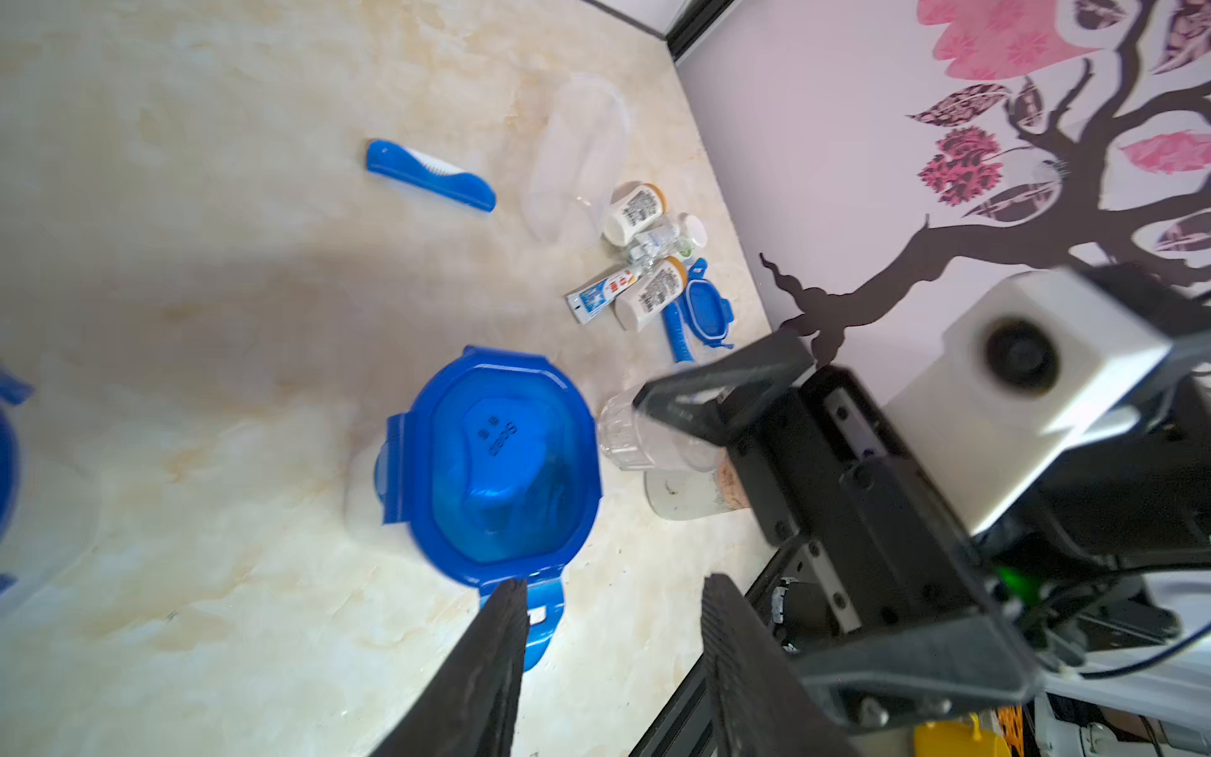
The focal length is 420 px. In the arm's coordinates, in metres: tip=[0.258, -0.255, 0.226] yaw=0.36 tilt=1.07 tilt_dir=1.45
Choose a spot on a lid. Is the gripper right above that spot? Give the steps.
Lid: at (504, 458)
Spot straight below the gripper: (372, 580)
Offset right in the picture ≈ 0.003 m
Offset up in the picture ≈ 0.043 m
Picture right, in the arm's axes = (cos(yaw), sin(yaw)) = (cos(0.36), sin(0.36)) = (0.936, 0.352)
Picture up, in the arm's axes = (-sin(yaw), cos(yaw)) = (-0.352, 0.936)
Move = offset right × picture right + offset up × picture up = 0.003 × (0.936, 0.352) + 0.043 × (-0.352, 0.936) = (-0.012, 0.041) m
New position = tip + move = (0.258, -0.255) + (-0.012, 0.041) = (0.246, -0.214) m
Length of the move = √((-0.012)² + 0.041²) = 0.043 m
Lined up (within 0.02 m)? 0.043 ≥ 0.02, so no
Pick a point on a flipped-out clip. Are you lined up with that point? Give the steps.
Flipped-out clip: at (547, 630)
Spot straight below the gripper: (372, 580)
Offset right in the picture ≈ 0.030 m
Offset up in the picture ≈ -0.013 m
Picture right, in the arm's axes = (cos(yaw), sin(yaw)) = (cos(0.36), sin(0.36)) = (0.936, 0.352)
Picture up, in the arm's axes = (-sin(yaw), cos(yaw)) = (-0.352, 0.936)
Move = offset right × picture right + offset up × picture up = 0.030 × (0.936, 0.352) + (-0.013) × (-0.352, 0.936) = (0.033, -0.002) m
New position = tip + move = (0.258, -0.255) + (0.033, -0.002) = (0.291, -0.257) m
Length of the move = √(0.033² + (-0.002)²) = 0.033 m
Lined up (within 0.02 m)? 0.033 ≥ 0.02, so no
